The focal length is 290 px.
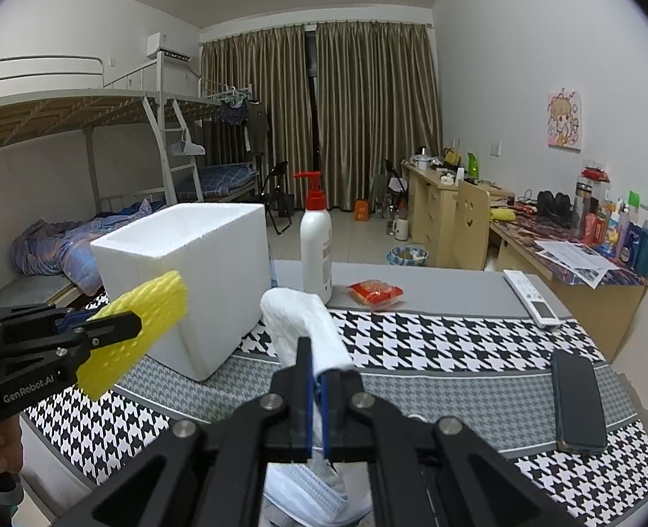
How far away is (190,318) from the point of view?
0.830 feet

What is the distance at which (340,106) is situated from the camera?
330.9 cm

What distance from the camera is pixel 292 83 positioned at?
10.664 feet

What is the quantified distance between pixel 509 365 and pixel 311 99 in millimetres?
3908

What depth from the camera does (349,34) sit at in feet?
9.318

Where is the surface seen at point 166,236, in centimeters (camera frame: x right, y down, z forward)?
(-23.7, -4.2, 38.1)

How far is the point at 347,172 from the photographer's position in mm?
3646

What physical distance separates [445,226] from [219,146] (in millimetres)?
3407

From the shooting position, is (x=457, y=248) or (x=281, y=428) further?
(x=457, y=248)

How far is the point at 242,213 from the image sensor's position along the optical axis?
1.061ft

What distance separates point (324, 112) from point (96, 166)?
280.5 centimetres

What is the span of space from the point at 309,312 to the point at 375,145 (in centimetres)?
375.3

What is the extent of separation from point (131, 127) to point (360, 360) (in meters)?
3.305

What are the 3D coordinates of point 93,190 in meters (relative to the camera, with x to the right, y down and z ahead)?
(-2.128, -0.706, 1.924)

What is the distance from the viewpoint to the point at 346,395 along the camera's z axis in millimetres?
84

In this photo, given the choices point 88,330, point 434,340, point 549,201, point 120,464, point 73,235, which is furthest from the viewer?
point 73,235

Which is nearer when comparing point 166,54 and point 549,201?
point 549,201

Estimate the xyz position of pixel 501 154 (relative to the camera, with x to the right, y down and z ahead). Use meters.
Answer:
(1.326, -0.821, 1.698)

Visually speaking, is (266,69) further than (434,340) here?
Yes

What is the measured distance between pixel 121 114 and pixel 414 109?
3.352 metres

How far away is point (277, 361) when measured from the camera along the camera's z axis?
0.323 meters

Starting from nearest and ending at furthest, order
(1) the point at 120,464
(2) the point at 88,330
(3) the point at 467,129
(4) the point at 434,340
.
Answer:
(2) the point at 88,330 < (1) the point at 120,464 < (4) the point at 434,340 < (3) the point at 467,129

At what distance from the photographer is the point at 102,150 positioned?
76.72 inches
